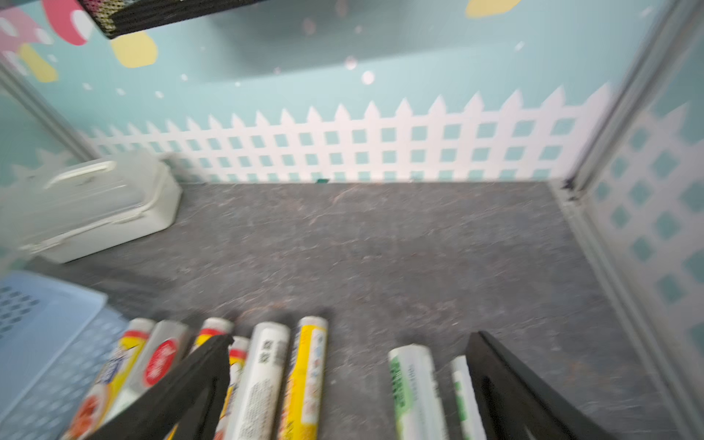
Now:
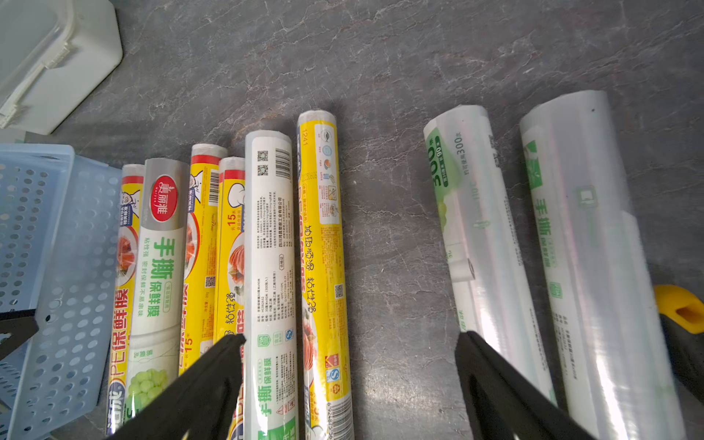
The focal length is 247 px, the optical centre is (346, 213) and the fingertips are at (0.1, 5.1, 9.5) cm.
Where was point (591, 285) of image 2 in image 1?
out of view
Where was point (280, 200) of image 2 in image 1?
[271, 388]
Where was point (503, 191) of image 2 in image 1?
[442, 419]
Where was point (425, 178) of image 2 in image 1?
[388, 392]
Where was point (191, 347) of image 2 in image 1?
out of view
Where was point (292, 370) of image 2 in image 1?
out of view
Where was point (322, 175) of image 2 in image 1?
[310, 373]
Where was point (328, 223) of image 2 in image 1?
[307, 422]
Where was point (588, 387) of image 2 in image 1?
out of view
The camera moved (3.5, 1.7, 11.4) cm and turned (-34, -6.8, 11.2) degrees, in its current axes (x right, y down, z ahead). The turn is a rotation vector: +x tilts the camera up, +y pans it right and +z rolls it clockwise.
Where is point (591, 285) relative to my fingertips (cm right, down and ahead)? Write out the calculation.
Same point in image 1: out of view, so can't triangulate
Depth ≈ 15.0 cm
Right of the camera ≈ 14.9 cm
Down from the camera ≈ 4.1 cm
Offset = (right, down, depth) - fingertips = (14.9, 4.1, 15.0) - (0.1, 5.1, 9.5) = (14.8, -1.0, 5.5) cm
Would the fingertips close on that exact spot? no
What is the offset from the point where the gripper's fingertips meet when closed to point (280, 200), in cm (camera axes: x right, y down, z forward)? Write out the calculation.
Same point in image 1: (271, 388)
Lens distortion: small, but non-square pixels can throw off triangulation
Depth ≈ 24.0 cm
Right of the camera = (x - centre x) * depth / focal length = (280 - 346) * 24.0 / 247 = -6.4 cm
Down from the camera = (y - centre y) * depth / focal length = (200 - 213) * 24.0 / 247 = -1.3 cm
Offset = (right, down, depth) - fingertips = (-6.4, -1.3, 24.0) - (0.1, 5.1, 9.5) = (-6.5, -6.4, 14.5) cm
Would the fingertips close on that exact spot? no
